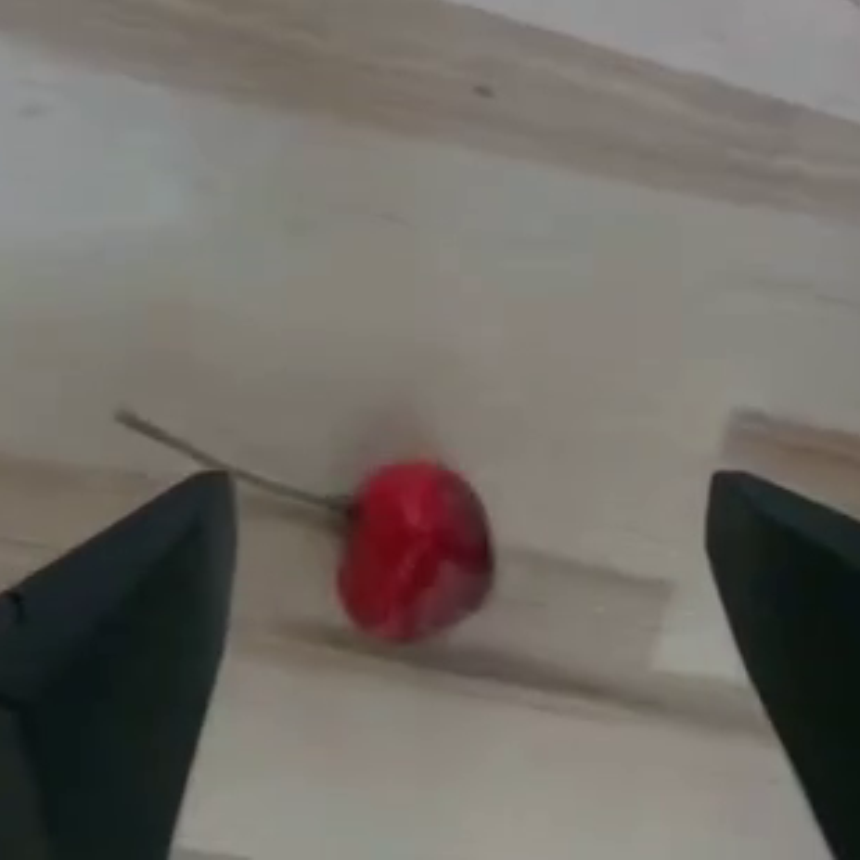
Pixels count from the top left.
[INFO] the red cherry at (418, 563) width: 0.8 inches
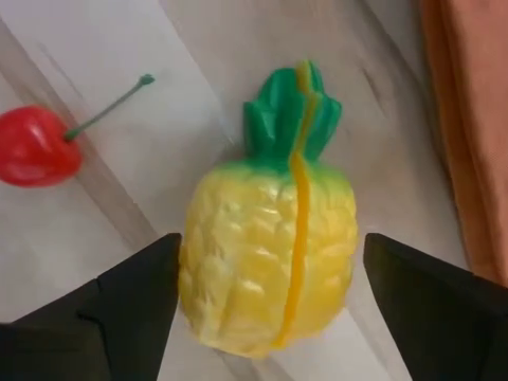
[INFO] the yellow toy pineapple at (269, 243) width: 1.7 inches
